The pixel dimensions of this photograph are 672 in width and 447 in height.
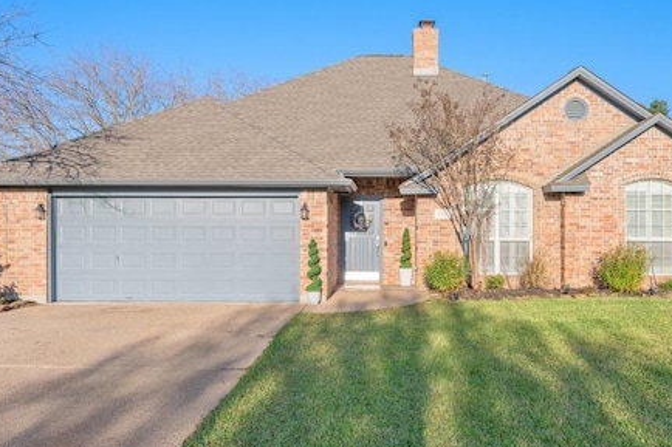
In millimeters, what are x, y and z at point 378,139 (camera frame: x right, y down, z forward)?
(1160, -2222, 14173)

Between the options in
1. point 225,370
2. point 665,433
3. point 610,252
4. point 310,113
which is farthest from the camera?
point 310,113

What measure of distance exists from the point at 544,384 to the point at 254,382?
9.88 ft

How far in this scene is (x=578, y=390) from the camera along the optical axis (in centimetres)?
507

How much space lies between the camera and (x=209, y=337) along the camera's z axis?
324 inches

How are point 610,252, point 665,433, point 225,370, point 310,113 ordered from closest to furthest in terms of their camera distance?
point 665,433
point 225,370
point 610,252
point 310,113

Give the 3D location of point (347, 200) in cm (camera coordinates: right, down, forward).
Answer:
(33, -60, 1389)

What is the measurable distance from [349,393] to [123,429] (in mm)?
1990

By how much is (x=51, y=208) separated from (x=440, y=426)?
34.3 ft

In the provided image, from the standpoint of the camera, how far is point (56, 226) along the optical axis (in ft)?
39.4

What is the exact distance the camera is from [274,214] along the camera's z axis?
1156 centimetres

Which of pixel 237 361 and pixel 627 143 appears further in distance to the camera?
pixel 627 143

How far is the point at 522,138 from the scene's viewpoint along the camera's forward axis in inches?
491

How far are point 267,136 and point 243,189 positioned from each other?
68.4 inches

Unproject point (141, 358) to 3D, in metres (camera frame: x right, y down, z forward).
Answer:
(-2.47, 1.73, 7.13)

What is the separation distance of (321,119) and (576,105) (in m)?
6.95

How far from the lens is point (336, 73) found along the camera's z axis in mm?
18110

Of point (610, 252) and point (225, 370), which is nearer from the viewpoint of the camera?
point (225, 370)

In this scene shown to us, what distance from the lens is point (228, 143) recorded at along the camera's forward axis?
40.6 ft

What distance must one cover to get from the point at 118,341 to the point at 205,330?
126 centimetres

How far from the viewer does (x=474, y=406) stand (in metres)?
4.76

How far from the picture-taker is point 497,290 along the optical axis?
458 inches

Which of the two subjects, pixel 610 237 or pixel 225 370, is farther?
pixel 610 237
